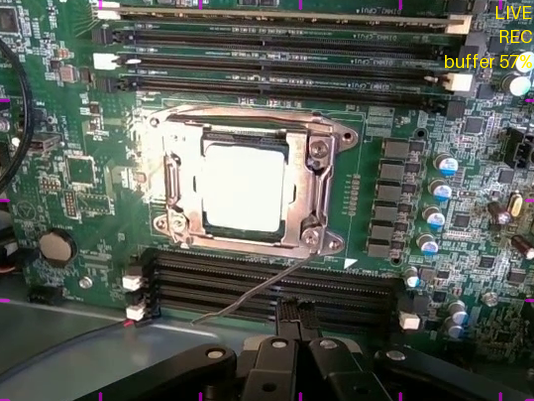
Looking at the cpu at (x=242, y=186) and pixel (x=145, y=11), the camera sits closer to pixel (x=145, y=11).
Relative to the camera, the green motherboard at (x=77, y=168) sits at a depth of 21.1cm.
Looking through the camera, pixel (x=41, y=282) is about 24.7cm away.
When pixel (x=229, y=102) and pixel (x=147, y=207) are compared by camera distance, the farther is pixel (x=147, y=207).
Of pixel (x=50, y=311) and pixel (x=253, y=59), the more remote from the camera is pixel (x=50, y=311).
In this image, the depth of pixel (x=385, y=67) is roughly 16.6cm.
